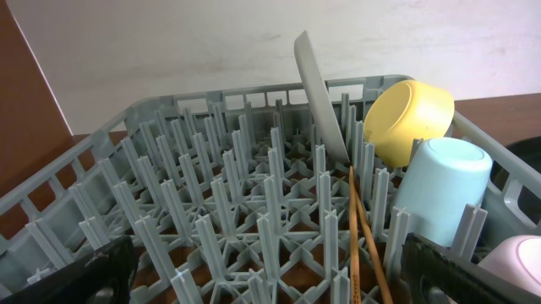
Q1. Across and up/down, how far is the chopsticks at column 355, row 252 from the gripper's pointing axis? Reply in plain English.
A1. Move the gripper 8.0 cm to the right and 12.7 cm down.

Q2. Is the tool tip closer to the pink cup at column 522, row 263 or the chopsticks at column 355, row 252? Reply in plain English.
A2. The pink cup is nearer.

